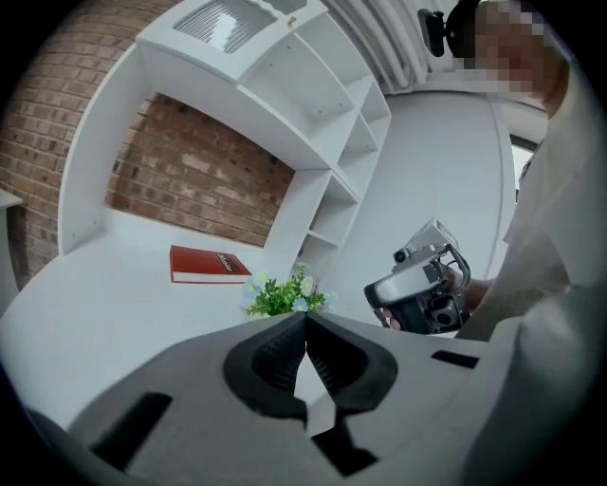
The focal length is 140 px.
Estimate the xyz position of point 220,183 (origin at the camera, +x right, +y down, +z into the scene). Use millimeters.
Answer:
(-364, -252, 544)

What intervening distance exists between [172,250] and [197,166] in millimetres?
344

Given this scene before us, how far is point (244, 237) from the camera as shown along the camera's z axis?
705 mm

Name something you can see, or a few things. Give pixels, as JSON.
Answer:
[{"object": "flower pot", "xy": [285, 297]}]

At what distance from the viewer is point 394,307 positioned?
5.50 inches

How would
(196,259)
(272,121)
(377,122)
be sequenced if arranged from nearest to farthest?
(272,121) < (196,259) < (377,122)

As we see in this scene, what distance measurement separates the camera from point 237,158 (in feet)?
1.803

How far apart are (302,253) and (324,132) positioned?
67.2 centimetres

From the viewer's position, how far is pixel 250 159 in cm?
58.7

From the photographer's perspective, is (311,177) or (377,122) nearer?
(311,177)

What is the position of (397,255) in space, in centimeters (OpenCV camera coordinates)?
(14.8, 2.2, 20.4)

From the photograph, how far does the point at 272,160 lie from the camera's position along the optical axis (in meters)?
0.654

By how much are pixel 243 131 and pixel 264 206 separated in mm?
364

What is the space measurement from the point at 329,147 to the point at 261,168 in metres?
0.333

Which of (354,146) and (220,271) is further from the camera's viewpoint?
(354,146)

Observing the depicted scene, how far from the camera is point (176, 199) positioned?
1.476ft

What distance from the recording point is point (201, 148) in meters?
0.440

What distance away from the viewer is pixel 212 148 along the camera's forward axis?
18.44 inches
